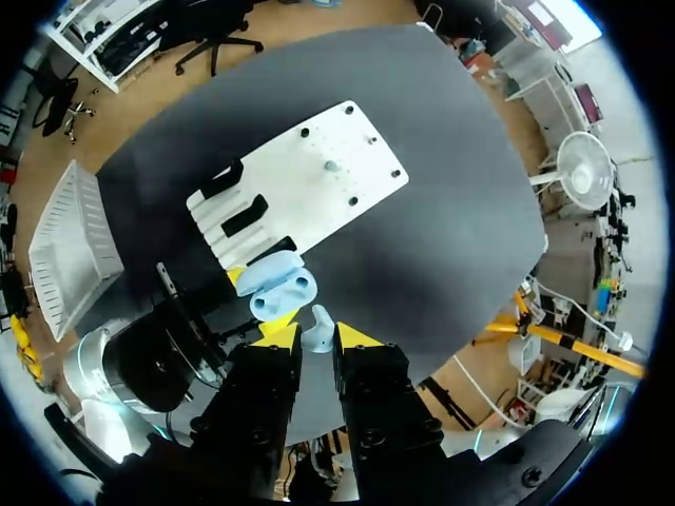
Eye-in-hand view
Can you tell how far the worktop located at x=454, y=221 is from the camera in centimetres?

33.3

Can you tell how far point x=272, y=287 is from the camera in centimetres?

14.7

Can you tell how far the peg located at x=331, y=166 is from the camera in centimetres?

27.4

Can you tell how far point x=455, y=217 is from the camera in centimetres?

33.4

